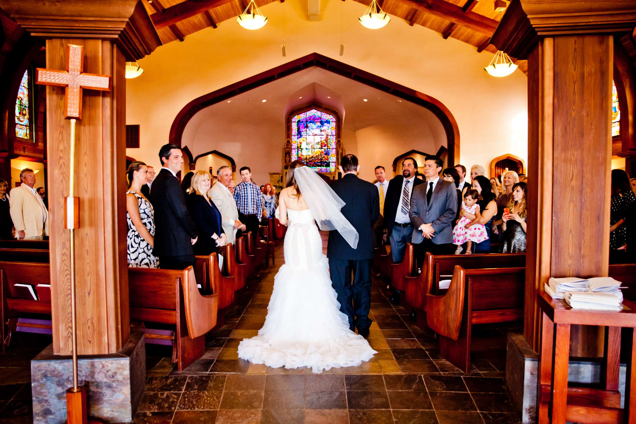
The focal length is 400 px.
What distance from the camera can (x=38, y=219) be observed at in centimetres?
504

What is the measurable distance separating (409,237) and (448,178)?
860 millimetres

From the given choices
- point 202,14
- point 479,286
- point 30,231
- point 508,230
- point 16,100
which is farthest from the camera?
point 16,100

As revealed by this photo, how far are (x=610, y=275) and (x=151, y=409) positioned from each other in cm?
294

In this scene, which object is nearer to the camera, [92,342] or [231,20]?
[92,342]

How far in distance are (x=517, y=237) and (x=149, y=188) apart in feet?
15.5

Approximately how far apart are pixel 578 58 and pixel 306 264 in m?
2.19

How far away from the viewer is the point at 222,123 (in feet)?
42.8

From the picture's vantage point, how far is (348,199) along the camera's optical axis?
10.8ft

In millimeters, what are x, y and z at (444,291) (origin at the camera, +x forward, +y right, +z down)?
(3240, 1031, 644)

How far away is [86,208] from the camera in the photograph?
6.84ft

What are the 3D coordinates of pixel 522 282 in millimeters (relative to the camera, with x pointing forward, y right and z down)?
(2697, 1388, 479)

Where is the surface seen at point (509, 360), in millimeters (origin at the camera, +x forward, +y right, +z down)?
(2299, 1108, 860)

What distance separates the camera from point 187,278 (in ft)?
8.30

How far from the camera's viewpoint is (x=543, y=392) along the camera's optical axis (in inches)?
74.9

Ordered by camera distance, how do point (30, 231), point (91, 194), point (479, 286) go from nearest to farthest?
point (91, 194), point (479, 286), point (30, 231)

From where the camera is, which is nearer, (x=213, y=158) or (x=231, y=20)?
(x=231, y=20)

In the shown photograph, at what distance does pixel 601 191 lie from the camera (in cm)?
202

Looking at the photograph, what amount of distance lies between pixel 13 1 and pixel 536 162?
2.77 metres

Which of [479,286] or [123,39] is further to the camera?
[479,286]

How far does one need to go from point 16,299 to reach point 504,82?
937 centimetres

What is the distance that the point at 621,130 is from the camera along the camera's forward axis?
28.2 feet

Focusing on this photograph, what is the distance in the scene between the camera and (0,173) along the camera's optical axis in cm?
880
